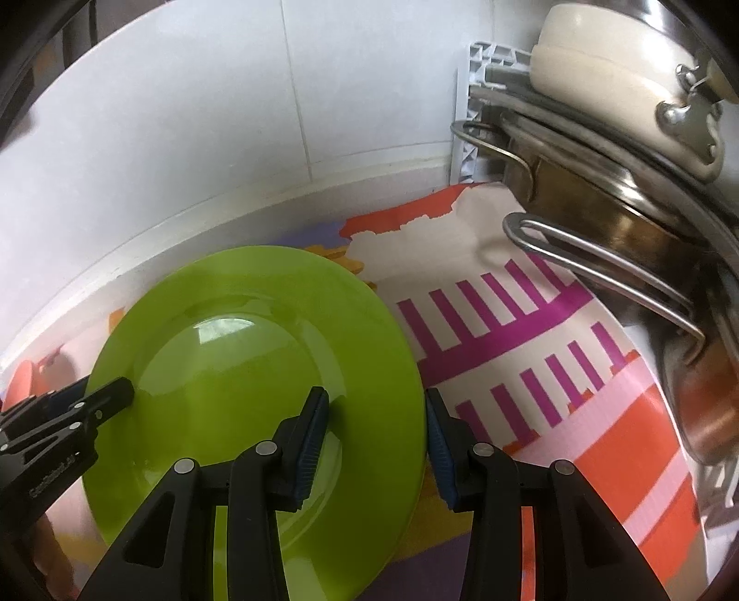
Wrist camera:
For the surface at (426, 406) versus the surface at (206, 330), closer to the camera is the surface at (426, 406).
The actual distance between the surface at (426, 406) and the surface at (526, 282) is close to 0.143 meters.
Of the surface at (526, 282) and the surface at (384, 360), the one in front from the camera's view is the surface at (384, 360).
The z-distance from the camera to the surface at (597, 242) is 0.130 meters.
